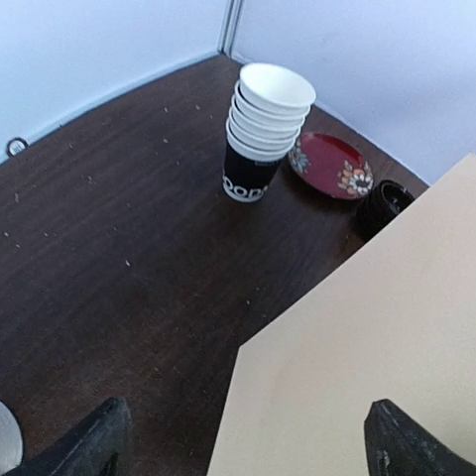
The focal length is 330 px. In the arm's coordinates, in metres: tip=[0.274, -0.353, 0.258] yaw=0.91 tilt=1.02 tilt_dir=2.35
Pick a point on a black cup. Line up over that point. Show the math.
Black cup: pixel (388, 200)
Spot straight below the gripper: (196, 434)
Error right in the image ≈ 0.250 m
Error up in the image ≈ 0.304 m
Image right, in the arm's axes = (cos(yaw), sin(yaw)) = (cos(0.91), sin(0.91)) = (0.614, 0.790)
Image up, in the arm's axes = (-sin(yaw), cos(yaw)) = (-0.790, 0.614)
Move = error right * image right + error up * image up = 0.250 * (0.614, 0.790) + 0.304 * (-0.790, 0.614) = (-0.087, 0.384) m
New position = tip + move = (0.274, -0.353) + (-0.087, 0.384) = (0.187, 0.031) m
Length of the move = sqrt((-0.087)^2 + 0.384^2) = 0.394 m
Lined up to begin with (within 0.02 m)? 0.394 >= 0.02, so no
